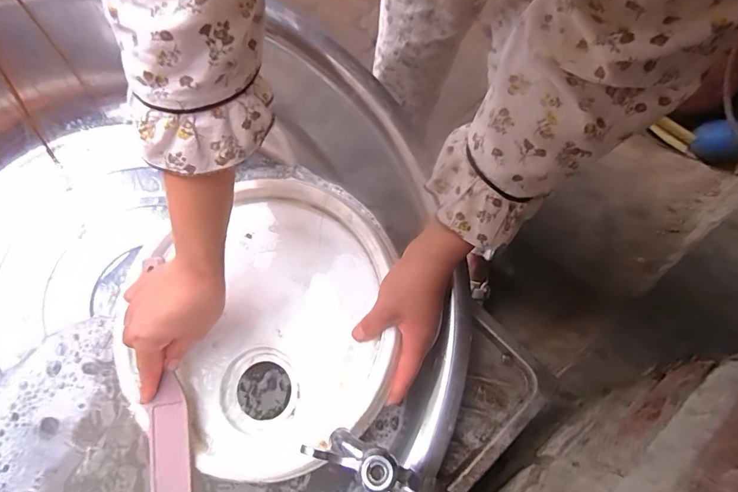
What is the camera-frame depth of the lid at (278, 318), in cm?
45.6
